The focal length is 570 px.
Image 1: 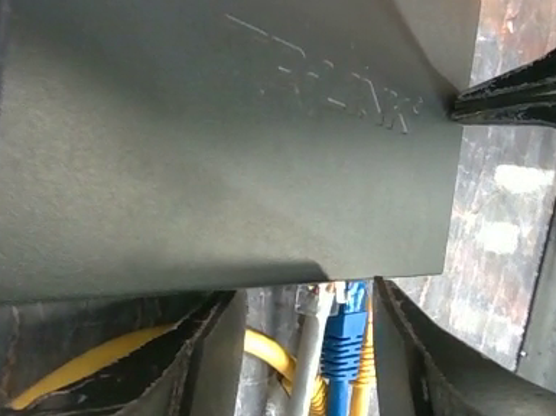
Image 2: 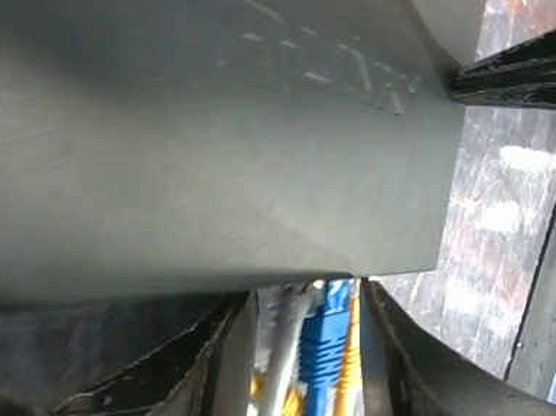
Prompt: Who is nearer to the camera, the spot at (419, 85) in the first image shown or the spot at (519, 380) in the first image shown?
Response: the spot at (519, 380) in the first image shown

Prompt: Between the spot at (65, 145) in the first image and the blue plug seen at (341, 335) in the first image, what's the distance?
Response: roughly 4.2 inches

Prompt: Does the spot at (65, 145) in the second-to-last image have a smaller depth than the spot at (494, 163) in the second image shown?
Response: yes

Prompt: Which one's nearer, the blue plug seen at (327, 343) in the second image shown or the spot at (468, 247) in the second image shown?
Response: the blue plug seen at (327, 343) in the second image shown

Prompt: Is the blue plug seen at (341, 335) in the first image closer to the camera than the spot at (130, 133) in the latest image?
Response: no

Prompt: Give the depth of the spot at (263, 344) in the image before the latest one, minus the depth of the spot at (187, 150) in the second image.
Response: 2.5 inches

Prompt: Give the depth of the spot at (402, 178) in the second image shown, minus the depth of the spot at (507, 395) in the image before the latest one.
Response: 3.3 inches

